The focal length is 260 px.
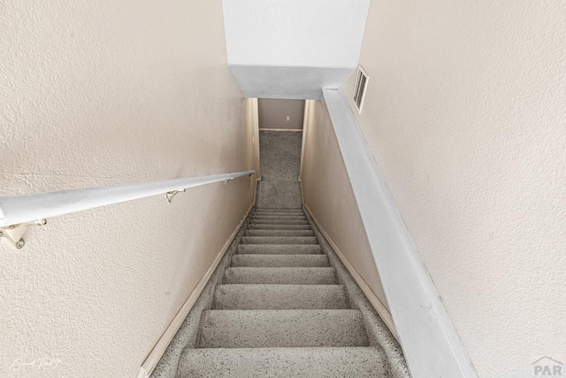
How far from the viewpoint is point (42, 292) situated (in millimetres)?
492

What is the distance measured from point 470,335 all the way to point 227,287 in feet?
3.96

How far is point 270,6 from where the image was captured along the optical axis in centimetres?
210

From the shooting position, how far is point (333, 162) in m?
2.47

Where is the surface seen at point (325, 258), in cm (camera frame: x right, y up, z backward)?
(36, -59, -222)

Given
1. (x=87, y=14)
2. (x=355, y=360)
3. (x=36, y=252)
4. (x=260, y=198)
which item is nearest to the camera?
(x=36, y=252)

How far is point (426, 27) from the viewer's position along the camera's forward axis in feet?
3.80

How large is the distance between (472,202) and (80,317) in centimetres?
110

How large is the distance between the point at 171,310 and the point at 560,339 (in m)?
1.18

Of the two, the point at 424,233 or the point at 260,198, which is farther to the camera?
the point at 260,198

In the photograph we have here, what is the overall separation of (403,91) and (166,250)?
1.34 metres

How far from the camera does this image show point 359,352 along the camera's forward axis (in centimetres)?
103

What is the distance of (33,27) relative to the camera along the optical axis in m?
0.47

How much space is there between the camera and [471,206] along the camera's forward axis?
81 centimetres

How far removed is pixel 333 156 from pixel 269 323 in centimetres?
163

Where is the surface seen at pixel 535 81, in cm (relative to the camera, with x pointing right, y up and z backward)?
(62, 26, -64)

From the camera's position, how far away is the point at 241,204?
3488mm

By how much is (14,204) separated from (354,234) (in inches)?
61.1

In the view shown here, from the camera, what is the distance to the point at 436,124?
1023 mm

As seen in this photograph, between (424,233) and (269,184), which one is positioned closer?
(424,233)

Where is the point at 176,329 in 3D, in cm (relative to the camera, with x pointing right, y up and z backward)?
(-44, -58, -108)

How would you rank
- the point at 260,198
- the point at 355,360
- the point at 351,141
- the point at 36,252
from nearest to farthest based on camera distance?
the point at 36,252, the point at 355,360, the point at 351,141, the point at 260,198
